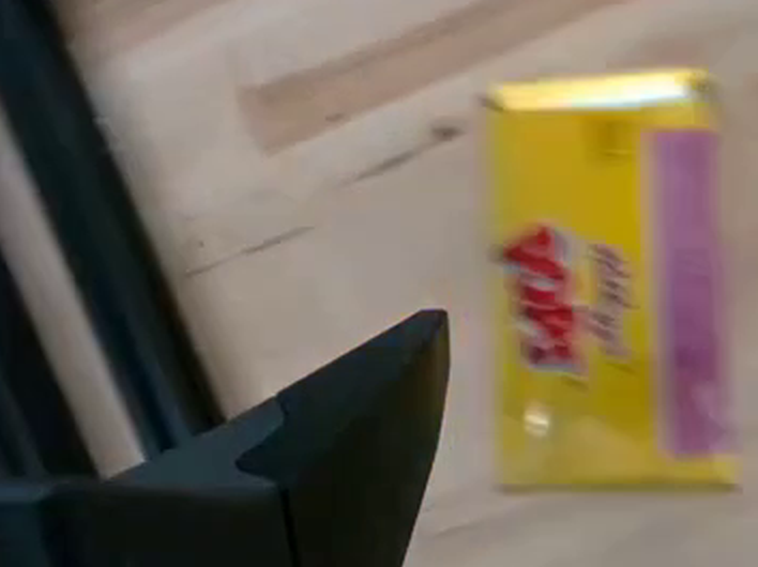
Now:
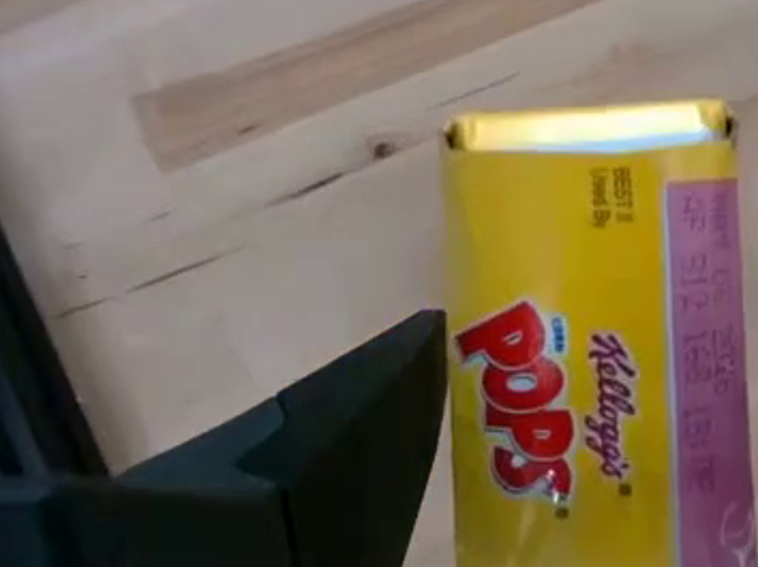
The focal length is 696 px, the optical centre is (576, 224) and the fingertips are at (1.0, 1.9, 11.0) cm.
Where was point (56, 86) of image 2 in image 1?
[179, 85]
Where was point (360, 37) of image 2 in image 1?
[428, 35]
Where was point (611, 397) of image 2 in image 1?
[612, 295]
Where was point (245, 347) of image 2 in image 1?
[332, 304]
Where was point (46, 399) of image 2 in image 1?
[175, 347]
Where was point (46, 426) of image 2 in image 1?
[174, 371]
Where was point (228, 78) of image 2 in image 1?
[319, 72]
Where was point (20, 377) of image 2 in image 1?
[153, 327]
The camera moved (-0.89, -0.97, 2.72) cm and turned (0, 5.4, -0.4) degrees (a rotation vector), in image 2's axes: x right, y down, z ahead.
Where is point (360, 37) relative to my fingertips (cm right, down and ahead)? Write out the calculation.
Same point in image 1: (428, 35)
Lens distortion: small
With the camera's turn undone = (428, 35) rotated by (0, -5.4, 0.4) degrees = (359, 29)
Disparity in y = 29 - 37 = -8 px, too small to triangulate
Depth by eye ≈ 20.8 cm
Right of the camera = (x - centre x) * depth / focal length = (360 - 576) * 20.8 / 696 = -6.5 cm
Down from the camera = (y - centre y) * depth / focal length = (37 - 224) * 20.8 / 696 = -5.6 cm
From the fingertips = (right, down, depth) - fingertips = (-6.5, -5.6, 20.8) - (1.0, 1.9, 11.0) = (-7.5, -7.5, 9.8) cm
Would the fingertips close on that exact spot? no
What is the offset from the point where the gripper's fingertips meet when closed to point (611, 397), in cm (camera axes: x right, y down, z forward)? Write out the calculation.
Same point in image 1: (612, 295)
Lens distortion: small
With the camera's turn undone = (612, 295) rotated by (0, -5.4, 0.4) degrees = (546, 295)
Disparity in y = 295 - 397 = -102 px
Pixels from centre = 295 - 224 = 71 px
Depth = (focal length * move down - pixels from centre * move ahead) / disparity = (696 * (-0.97) - 71 * 2.72) / (-102) = (-675.12 - 193.12) / (-102) = -868.24 / (-102) = 8.5 cm
Right of the camera = (x - centre x) * depth / focal length = (611 - 576) * 8.5 / 696 = 0.4 cm
Down from the camera = (y - centre y) * depth / focal length = (397 - 224) * 8.5 / 696 = 2.1 cm
From the fingertips = (right, down, depth) - fingertips = (0.4, 2.1, 8.5) - (1.0, 1.9, 11.0) = (-0.6, 0.2, -2.5) cm
Would the fingertips close on that exact spot? yes
